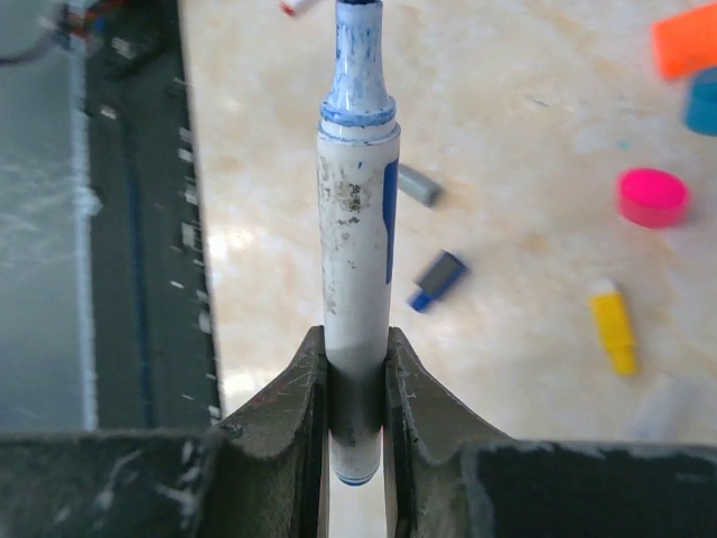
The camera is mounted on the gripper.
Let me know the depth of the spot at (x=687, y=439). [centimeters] 18.9 cm
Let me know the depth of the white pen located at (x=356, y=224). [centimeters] 8.8 cm
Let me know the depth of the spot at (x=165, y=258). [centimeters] 35.3 cm
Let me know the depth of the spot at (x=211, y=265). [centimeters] 33.3 cm
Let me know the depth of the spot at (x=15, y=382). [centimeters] 41.7 cm
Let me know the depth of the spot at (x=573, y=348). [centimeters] 21.5 cm
